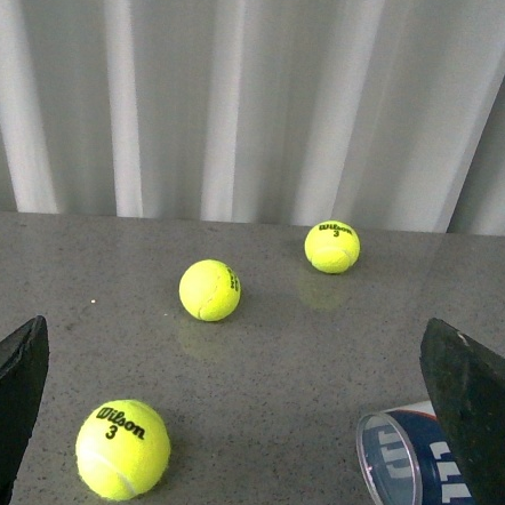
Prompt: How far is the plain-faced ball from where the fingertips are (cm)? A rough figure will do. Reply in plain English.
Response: 38 cm, roughly.

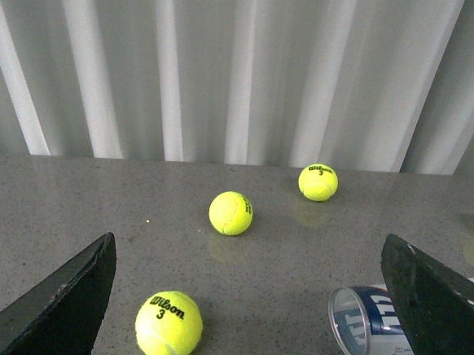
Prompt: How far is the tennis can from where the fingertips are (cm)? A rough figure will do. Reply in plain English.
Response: 26 cm, roughly.

